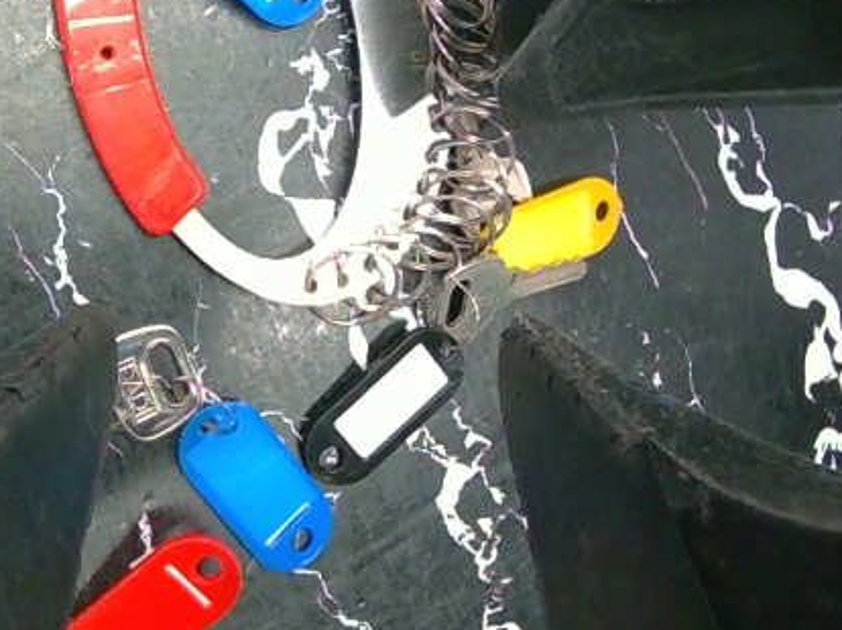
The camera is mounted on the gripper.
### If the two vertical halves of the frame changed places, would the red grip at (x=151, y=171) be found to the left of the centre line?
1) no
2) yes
1) no

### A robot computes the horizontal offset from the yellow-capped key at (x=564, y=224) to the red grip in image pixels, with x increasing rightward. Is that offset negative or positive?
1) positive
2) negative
2) negative

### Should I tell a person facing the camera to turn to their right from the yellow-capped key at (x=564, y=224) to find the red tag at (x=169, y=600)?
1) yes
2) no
1) yes

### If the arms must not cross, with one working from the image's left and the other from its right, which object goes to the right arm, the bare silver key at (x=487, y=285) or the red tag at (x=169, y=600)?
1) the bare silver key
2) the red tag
1) the bare silver key

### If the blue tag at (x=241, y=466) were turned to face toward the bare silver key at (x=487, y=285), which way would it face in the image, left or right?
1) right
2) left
1) right

